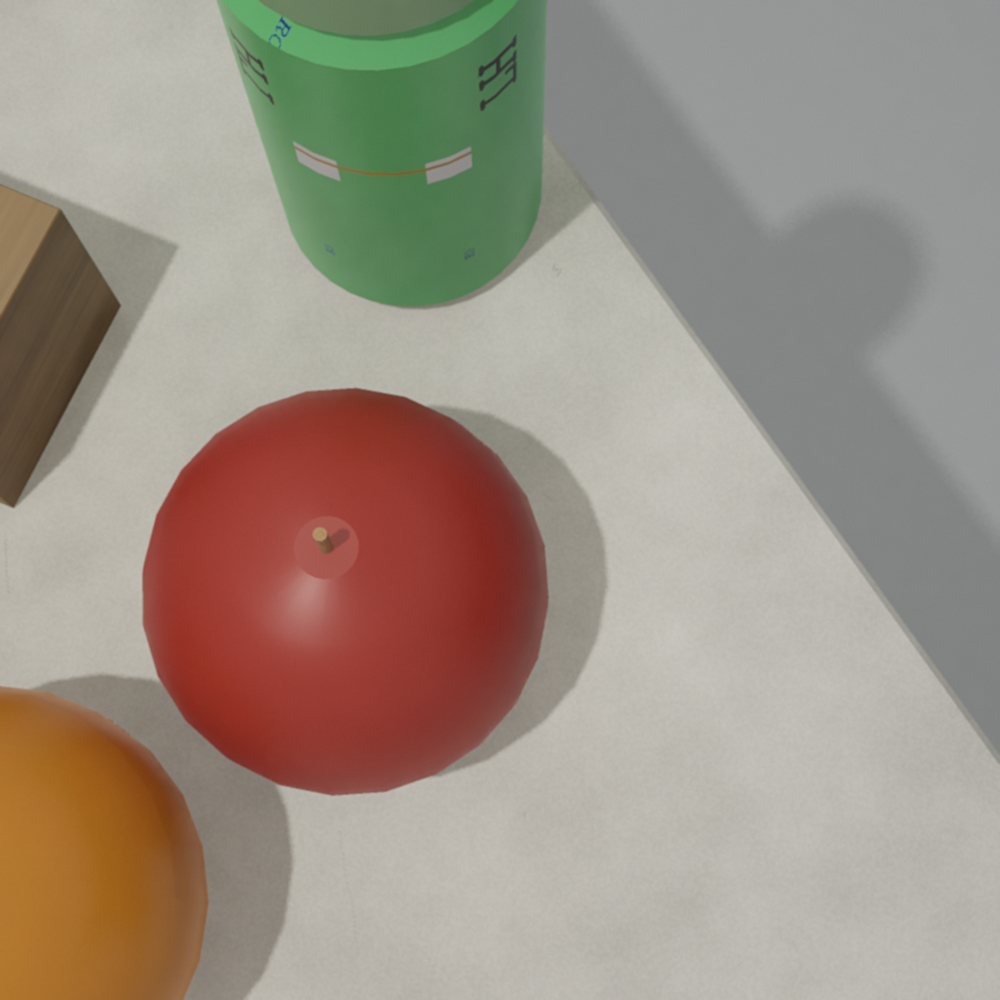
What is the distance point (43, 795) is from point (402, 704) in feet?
0.215

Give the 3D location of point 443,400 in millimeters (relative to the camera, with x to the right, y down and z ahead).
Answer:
(-13, -23, 390)

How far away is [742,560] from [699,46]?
2.623 ft

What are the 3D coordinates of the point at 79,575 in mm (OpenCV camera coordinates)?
(-95, 17, 380)

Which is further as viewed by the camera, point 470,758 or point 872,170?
point 872,170

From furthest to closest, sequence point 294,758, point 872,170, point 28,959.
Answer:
point 872,170, point 294,758, point 28,959

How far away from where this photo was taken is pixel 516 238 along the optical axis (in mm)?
382

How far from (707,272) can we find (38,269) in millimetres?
764

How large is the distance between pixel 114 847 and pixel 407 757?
0.183ft

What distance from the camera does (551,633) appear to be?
0.375 meters

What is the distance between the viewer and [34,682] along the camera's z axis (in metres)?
0.374

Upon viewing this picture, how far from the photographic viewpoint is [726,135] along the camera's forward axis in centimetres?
109.3

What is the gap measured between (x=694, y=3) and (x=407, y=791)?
2.829 ft

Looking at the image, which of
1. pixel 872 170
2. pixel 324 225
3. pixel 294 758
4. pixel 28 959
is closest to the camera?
pixel 28 959

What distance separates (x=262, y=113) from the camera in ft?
1.063

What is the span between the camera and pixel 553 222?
1.316ft

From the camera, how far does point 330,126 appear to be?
0.307 metres

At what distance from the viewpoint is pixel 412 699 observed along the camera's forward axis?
30.7 cm

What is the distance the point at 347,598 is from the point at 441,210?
8.8 cm

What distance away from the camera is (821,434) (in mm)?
1040

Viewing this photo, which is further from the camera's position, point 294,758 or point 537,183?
point 537,183

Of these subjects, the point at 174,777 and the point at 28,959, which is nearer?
the point at 28,959

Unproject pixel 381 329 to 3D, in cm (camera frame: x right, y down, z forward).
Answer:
(-2.8, -4.0, 39.5)
